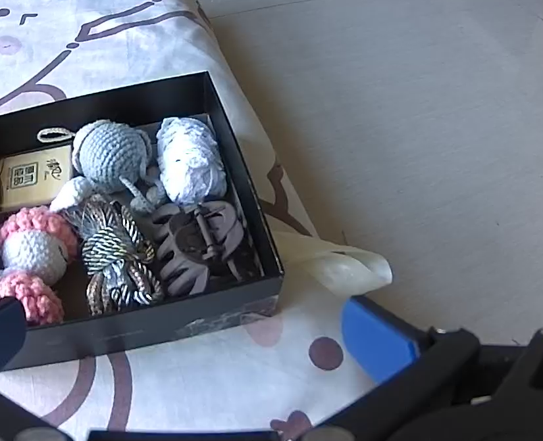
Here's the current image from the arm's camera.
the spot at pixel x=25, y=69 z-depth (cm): 44
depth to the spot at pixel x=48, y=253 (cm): 28
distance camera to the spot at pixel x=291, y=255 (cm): 35
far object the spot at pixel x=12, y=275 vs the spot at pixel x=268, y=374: spot at pixel x=268, y=374
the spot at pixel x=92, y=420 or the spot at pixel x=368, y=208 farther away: spot at pixel x=368, y=208
